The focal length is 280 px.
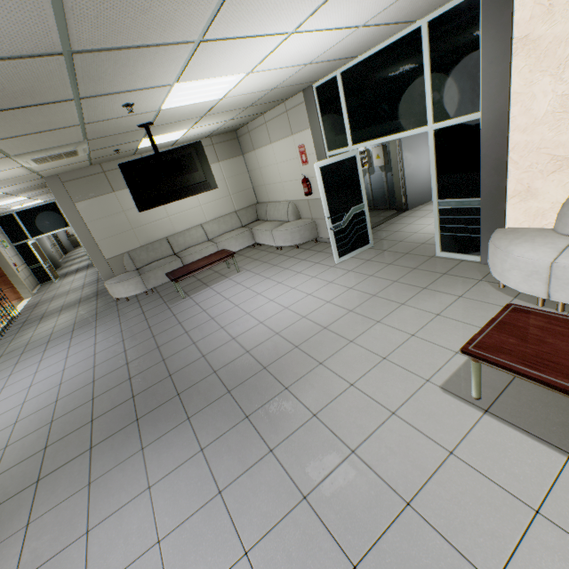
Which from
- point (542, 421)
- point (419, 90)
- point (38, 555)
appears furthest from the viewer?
point (419, 90)

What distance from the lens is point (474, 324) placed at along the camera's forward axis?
320 centimetres

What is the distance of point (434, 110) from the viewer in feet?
13.1

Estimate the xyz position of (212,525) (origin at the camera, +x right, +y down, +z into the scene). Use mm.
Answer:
(-524, 1768, 2084)

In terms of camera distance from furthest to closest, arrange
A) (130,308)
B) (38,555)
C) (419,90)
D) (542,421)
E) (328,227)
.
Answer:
(130,308), (328,227), (419,90), (38,555), (542,421)

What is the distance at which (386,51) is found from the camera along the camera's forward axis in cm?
417

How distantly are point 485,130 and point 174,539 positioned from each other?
5.21 metres

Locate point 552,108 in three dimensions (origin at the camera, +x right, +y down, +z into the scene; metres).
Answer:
(2.83, -1.86, 3.00)

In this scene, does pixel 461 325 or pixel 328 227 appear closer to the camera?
pixel 461 325

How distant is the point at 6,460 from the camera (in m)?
3.32

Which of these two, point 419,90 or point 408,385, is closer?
point 408,385

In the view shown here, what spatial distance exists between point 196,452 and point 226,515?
2.34 feet

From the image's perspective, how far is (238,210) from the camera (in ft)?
30.1

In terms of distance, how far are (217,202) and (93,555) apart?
26.4 feet

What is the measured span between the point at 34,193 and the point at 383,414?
1115 centimetres

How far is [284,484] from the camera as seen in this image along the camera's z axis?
220 cm

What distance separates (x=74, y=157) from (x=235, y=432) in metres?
5.88

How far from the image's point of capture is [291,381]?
10.4 feet

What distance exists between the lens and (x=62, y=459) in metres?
3.09

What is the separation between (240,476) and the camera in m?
2.37

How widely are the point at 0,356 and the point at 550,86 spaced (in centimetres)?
1049

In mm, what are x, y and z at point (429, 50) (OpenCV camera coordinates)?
(1904, -3069, 3727)

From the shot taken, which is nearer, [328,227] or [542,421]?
[542,421]
